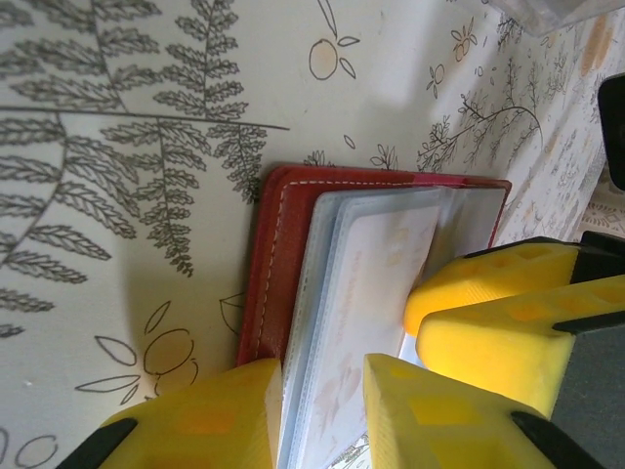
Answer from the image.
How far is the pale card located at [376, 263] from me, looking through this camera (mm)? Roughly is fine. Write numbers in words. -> One hundred ten millimetres.
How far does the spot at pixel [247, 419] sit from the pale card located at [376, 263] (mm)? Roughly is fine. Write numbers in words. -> Sixty millimetres.
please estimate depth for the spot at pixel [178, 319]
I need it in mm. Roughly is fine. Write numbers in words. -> Seventy-four millimetres.
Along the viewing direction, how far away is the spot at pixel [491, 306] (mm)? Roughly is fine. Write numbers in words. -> One hundred ten millimetres.
